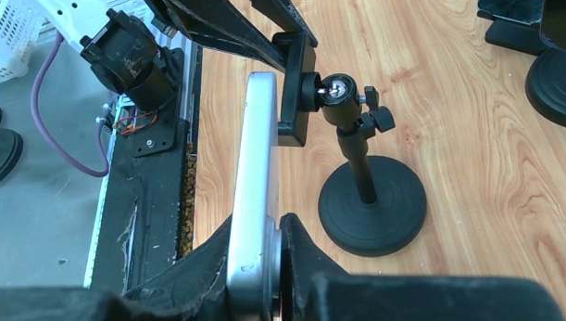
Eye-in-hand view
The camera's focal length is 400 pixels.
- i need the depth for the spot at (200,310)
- 6.2 cm
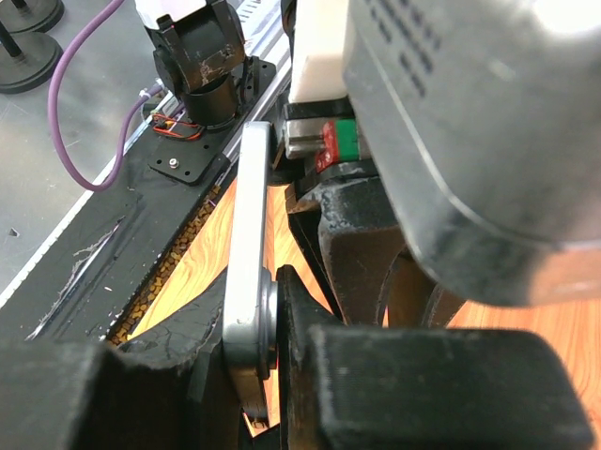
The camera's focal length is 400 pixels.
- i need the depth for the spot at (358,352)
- 3.3 cm
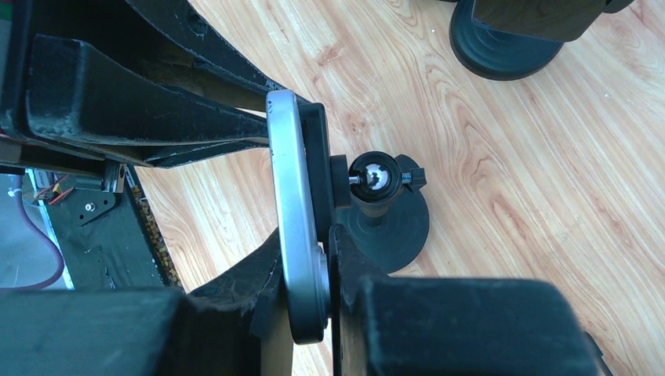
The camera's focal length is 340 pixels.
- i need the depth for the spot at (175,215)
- 41.3 cm
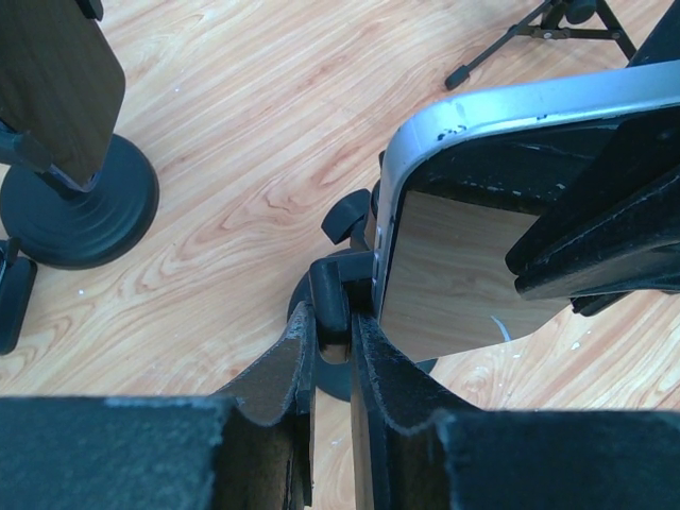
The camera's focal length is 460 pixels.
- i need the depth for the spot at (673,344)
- 34.4 cm
